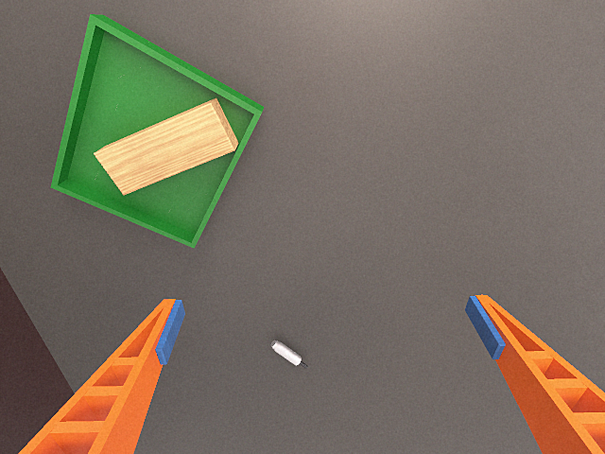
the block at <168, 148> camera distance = 21.4 cm
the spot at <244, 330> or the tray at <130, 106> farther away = the spot at <244, 330>
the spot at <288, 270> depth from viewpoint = 29.1 cm
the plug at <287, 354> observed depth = 33.1 cm
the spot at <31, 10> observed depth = 19.4 cm
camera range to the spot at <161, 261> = 28.4 cm
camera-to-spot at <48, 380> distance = 80.7 cm
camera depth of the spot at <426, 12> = 19.9 cm
